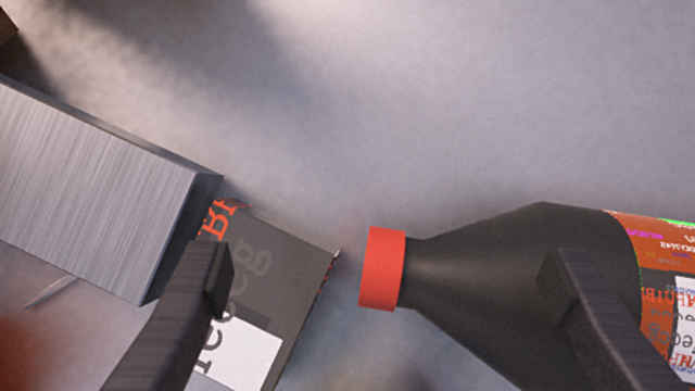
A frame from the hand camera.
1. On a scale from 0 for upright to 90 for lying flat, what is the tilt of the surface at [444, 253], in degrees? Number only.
42
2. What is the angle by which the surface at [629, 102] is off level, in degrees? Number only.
0
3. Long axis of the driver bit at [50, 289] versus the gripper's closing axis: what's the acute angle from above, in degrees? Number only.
33
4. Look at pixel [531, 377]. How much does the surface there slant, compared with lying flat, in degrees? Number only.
51
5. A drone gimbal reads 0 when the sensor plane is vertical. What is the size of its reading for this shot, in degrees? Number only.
86
